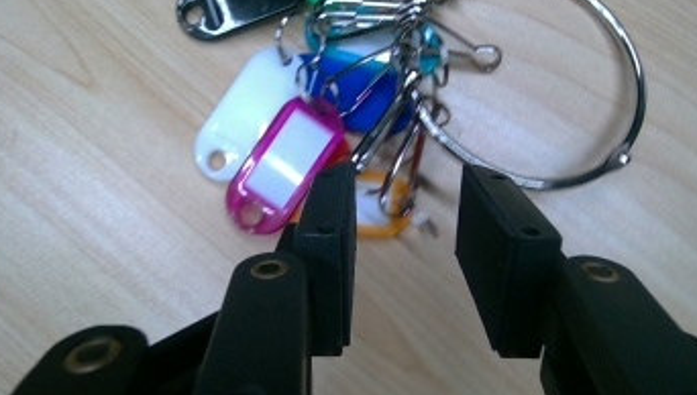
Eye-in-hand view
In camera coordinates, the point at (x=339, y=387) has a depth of 6 inches.
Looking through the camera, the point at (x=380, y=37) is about 6 inches away.
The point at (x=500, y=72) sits 6 inches from the camera.
